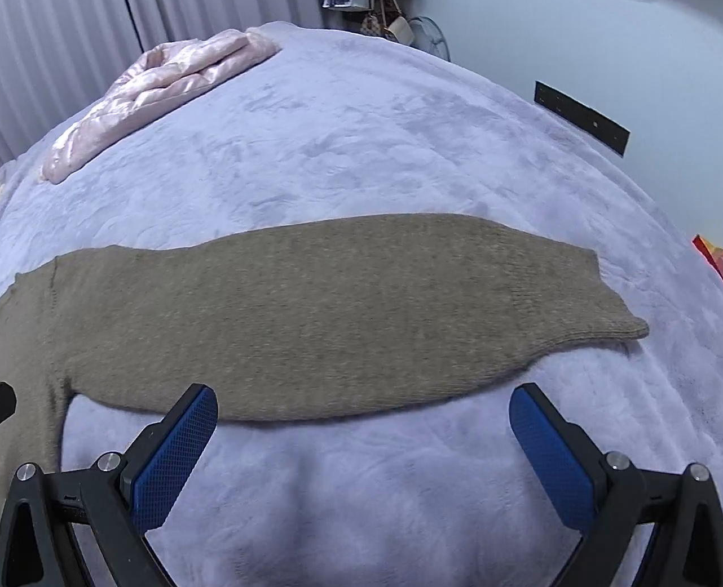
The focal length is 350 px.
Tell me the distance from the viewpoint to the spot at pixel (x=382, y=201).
23.0 centimetres.
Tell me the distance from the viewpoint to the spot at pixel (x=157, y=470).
6.5 centimetres.
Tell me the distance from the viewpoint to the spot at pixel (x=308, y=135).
30.4 centimetres.
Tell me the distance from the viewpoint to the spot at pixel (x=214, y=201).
28.1 centimetres.
